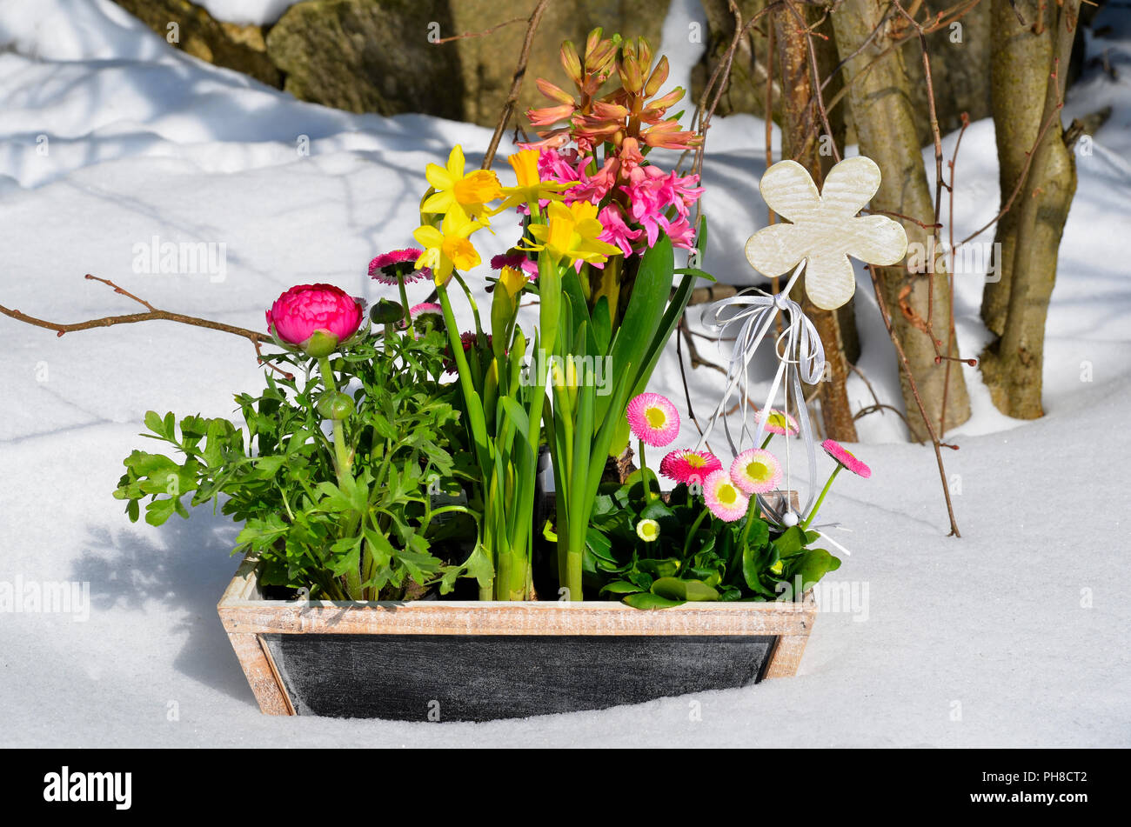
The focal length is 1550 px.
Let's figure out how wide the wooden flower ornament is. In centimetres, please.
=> 10.3
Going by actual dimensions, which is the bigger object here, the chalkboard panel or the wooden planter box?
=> wooden planter box
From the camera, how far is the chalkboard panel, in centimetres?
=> 103.2
